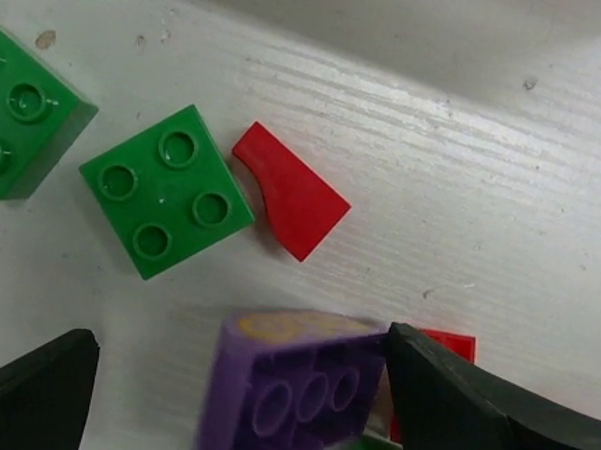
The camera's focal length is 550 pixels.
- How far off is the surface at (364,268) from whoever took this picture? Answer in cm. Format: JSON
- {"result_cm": 15.7}
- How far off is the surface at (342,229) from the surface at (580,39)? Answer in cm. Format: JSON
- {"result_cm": 8.2}
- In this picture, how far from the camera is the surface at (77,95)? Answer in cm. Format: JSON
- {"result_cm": 13.0}
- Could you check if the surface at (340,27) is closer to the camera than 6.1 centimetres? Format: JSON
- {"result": false}
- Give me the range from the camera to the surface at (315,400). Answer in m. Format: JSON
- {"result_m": 0.129}
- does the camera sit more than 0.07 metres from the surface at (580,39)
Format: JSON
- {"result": true}
